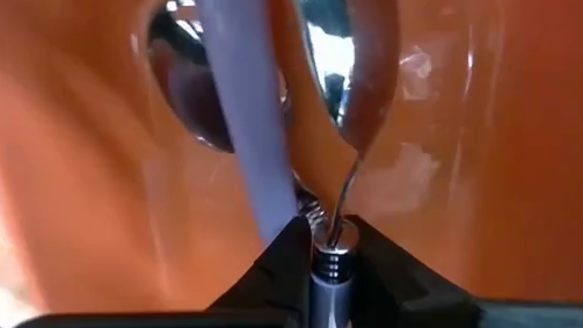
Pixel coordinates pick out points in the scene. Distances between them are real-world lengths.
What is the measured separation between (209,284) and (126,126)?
0.07 m

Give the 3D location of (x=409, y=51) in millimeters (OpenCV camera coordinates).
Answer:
(39, -37, 125)

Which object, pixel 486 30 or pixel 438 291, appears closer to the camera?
pixel 438 291

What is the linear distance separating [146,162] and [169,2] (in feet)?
0.19

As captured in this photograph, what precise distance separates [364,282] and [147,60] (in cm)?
10.4

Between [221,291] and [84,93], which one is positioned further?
[221,291]

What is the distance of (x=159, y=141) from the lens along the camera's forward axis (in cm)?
14.2

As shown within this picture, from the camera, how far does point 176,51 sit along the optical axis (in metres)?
0.13

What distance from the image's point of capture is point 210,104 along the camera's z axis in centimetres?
12.8

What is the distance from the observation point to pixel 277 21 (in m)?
0.12

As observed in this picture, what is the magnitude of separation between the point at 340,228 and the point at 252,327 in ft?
0.20

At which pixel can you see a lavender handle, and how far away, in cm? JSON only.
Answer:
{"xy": [242, 110], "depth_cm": 11.0}

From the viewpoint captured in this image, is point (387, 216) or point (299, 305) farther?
point (387, 216)

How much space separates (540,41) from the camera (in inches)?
4.56

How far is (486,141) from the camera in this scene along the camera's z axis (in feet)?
0.44

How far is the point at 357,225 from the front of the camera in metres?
0.10

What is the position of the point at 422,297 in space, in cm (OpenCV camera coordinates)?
(2.2, 2.2, 6.2)

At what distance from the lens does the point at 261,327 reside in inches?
1.36

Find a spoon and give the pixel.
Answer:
(358, 64)
